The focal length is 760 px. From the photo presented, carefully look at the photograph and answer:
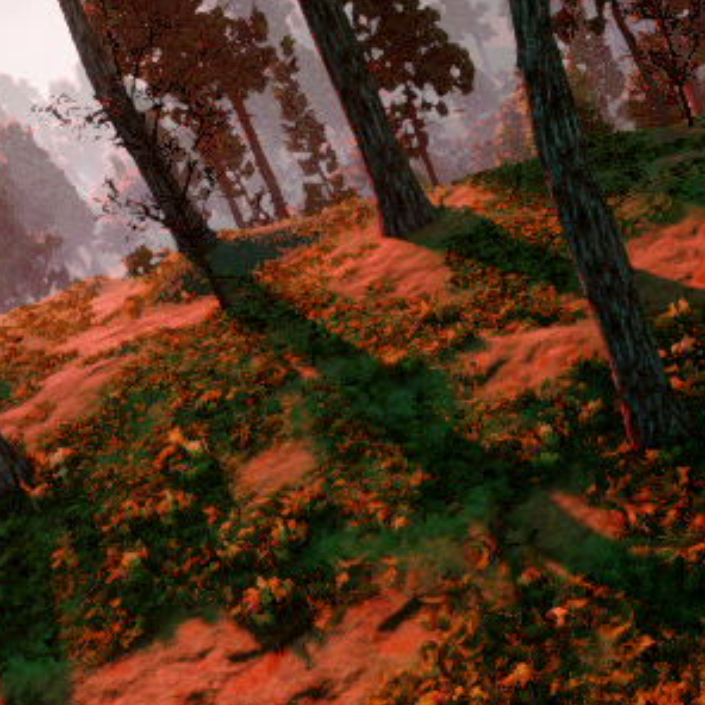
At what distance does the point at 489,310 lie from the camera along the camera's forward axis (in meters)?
14.9

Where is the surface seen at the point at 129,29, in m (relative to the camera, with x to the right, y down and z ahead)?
(-17.27, -25.24, 56.74)

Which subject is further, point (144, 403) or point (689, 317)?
point (144, 403)

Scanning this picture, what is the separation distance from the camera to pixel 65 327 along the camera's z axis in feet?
67.9

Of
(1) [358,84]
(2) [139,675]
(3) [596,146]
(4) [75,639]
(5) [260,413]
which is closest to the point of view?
(2) [139,675]

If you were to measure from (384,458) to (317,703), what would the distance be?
3.62 m

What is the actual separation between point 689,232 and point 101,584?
12512 mm

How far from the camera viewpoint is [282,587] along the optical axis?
10.3m

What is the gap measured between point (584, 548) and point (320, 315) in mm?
8633

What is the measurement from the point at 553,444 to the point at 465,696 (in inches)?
135

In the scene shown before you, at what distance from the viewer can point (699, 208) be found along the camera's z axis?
51.7 ft

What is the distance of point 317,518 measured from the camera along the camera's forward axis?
11110 mm

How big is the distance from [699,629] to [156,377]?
10784 millimetres

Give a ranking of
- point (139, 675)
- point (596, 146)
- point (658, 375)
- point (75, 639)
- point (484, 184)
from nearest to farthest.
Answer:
point (658, 375), point (139, 675), point (75, 639), point (484, 184), point (596, 146)

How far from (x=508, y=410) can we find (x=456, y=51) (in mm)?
40116

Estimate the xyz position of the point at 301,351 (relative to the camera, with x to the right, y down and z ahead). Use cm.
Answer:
(-93, -13, 1469)

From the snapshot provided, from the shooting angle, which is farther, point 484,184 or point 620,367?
point 484,184

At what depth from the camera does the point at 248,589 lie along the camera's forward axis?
34.2ft

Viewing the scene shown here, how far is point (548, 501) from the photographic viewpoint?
10.0 m

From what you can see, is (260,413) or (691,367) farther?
(260,413)

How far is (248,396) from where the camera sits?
46.5ft

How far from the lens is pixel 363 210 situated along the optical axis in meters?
22.5

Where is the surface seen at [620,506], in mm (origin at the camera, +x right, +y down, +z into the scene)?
(3238, 1762, 9434)
